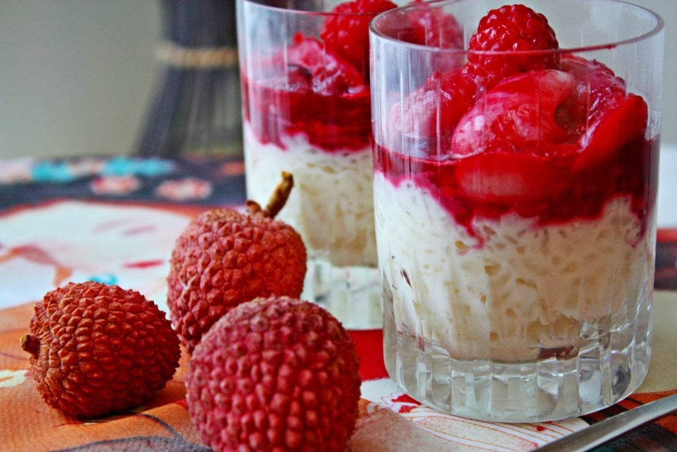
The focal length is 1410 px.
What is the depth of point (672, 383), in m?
0.39
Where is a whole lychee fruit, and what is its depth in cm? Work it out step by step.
Position in the image: (232, 263)
Endpoints: (170, 314), (291, 185)
Span in pixels = √((291 − 170)² + (314 − 185)²) = 177 px
Real span ≈ 4.9 cm
Distance = focal length × real span ÷ span in pixels = 1410 × 4.9 ÷ 177 = 39.0 cm
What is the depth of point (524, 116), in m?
0.34
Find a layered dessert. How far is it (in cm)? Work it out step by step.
Position in the image: (517, 203)
Endpoints: (509, 360), (528, 8)
Span in pixels = √((528 − 509)² + (360 − 8)²) = 353 px
Real span ≈ 8.9 cm
Distance = focal length × real span ÷ span in pixels = 1410 × 8.9 ÷ 353 = 35.5 cm
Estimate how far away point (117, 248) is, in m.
0.51
